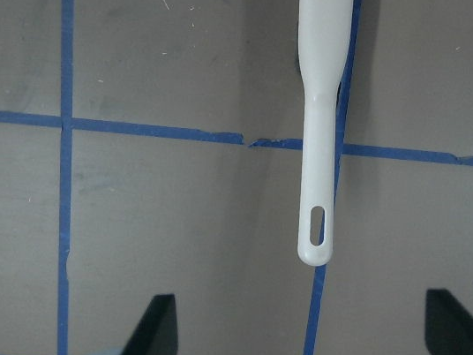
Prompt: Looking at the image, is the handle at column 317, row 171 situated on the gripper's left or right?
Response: Right.

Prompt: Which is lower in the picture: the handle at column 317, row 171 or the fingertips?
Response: The fingertips.

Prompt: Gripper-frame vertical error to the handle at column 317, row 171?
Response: 1.2 inches up.

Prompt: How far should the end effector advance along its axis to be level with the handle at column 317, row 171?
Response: About 5.3 inches.

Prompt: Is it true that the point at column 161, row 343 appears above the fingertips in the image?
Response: No.

